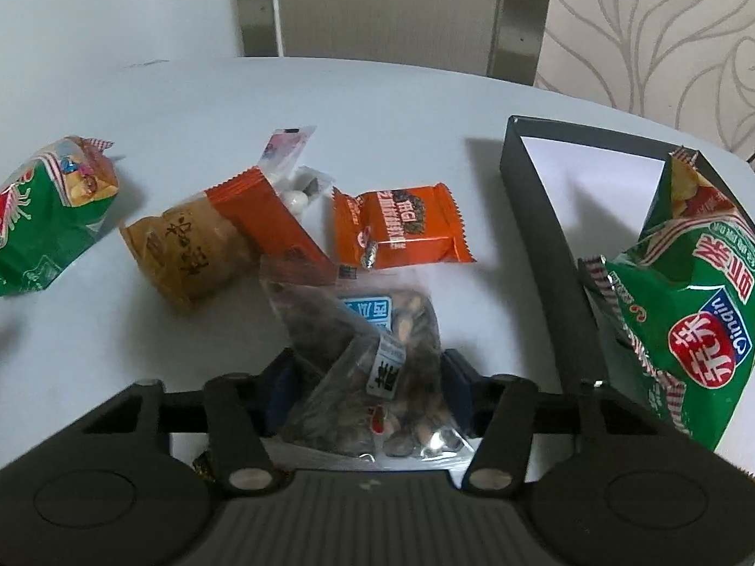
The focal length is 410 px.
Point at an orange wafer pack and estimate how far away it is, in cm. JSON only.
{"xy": [416, 225], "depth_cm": 19.6}
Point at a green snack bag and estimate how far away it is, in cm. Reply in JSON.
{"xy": [44, 215], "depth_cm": 16.4}
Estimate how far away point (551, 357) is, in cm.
17.1
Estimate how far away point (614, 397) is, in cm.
7.6
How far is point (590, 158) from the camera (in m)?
0.250
